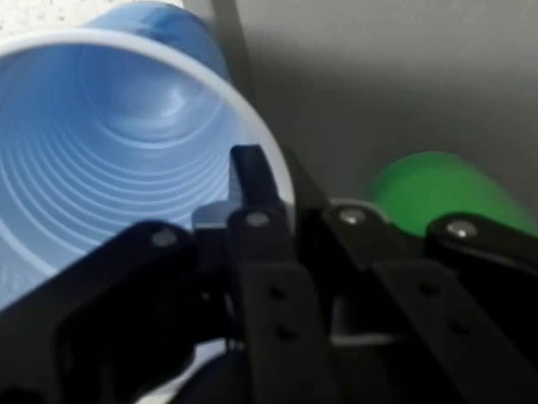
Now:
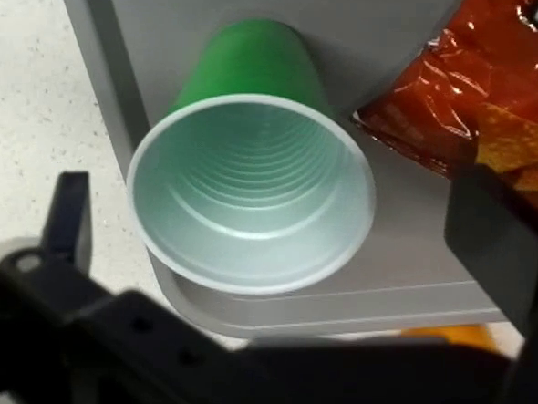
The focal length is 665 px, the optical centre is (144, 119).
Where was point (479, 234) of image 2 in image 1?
on the gripper
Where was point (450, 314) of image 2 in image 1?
out of view
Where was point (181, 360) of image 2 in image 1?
on the gripper
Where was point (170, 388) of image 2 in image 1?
on the gripper
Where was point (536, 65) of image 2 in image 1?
out of view
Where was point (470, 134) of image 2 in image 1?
out of view
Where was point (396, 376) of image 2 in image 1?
on the gripper
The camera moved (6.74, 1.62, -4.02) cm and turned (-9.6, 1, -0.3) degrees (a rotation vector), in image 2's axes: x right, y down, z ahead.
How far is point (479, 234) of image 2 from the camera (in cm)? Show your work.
Same point in image 1: it moves with the camera, so can't triangulate
Depth by eye ~ 14.7 cm
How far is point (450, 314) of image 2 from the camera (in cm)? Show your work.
Same point in image 1: out of view, so can't triangulate
Depth by eye ~ 39.9 cm
